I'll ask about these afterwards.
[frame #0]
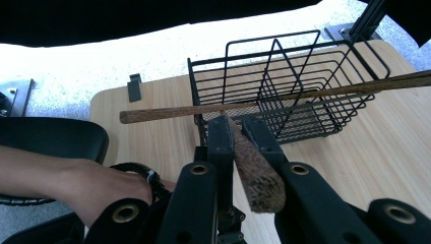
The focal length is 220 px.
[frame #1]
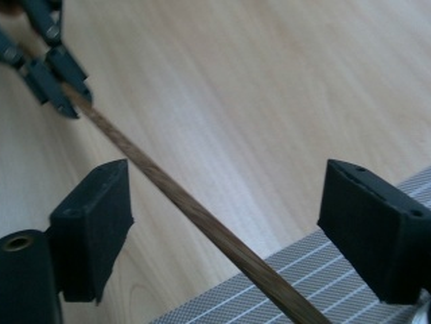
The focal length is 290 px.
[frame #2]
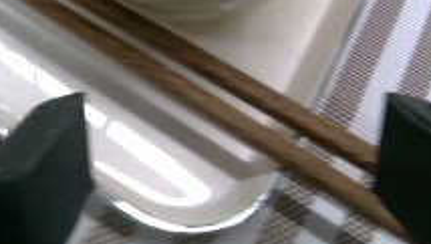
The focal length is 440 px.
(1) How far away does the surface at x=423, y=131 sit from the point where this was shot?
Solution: 8.2 cm.
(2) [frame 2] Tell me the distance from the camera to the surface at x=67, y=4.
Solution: 14.5 cm.
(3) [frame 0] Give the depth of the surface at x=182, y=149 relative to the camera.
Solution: 33.7 cm.
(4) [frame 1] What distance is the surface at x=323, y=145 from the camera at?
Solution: 26.5 cm.
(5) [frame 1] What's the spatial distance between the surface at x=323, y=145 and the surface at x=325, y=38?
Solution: 12.7 cm.
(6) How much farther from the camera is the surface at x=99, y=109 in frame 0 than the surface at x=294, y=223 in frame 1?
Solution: 13.9 cm.
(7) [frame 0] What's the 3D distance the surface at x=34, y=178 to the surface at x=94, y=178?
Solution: 5.7 cm.
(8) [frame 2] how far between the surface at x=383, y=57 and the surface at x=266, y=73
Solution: 5.0 cm.
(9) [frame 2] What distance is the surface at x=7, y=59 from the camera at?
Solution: 14.1 cm.
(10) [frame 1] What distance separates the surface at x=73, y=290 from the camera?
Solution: 6.9 cm.
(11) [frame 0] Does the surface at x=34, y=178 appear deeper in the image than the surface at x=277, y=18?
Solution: No.
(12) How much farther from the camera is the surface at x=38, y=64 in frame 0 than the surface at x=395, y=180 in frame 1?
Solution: 104.4 cm.
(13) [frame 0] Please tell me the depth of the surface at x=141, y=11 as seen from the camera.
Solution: 102.8 cm.
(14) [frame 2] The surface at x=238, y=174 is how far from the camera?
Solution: 14.3 cm.
